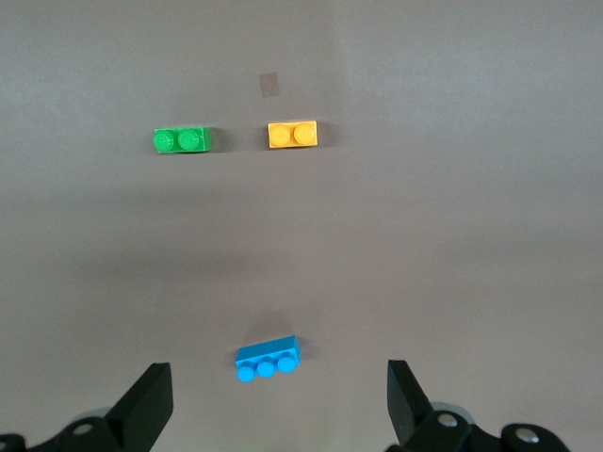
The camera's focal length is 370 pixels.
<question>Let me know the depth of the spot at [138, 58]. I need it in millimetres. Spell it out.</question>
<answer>four hundred eighty-four millimetres</answer>
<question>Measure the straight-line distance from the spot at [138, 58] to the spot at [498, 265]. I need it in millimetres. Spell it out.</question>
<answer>five hundred ninety-seven millimetres</answer>
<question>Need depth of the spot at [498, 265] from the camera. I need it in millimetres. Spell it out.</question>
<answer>five hundred fifty-six millimetres</answer>
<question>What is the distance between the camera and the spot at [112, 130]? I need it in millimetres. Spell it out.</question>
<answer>five hundred eight millimetres</answer>
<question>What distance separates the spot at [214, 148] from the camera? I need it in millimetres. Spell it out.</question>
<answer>five hundred fifteen millimetres</answer>
